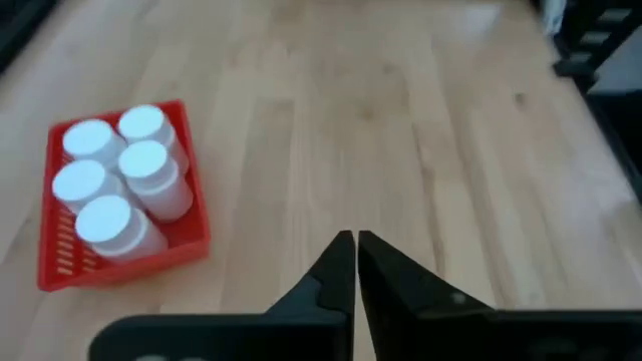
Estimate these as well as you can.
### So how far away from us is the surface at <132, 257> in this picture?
Roughly 235 millimetres.

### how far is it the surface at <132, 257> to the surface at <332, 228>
163 millimetres

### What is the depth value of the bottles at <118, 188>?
I'd estimate 248 millimetres.

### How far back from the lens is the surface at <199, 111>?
369 millimetres.

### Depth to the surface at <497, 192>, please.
The surface at <497, 192> sits about 335 millimetres away.

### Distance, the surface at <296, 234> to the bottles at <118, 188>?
Looks like 148 millimetres.

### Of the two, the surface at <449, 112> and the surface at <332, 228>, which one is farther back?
The surface at <449, 112> is deeper.

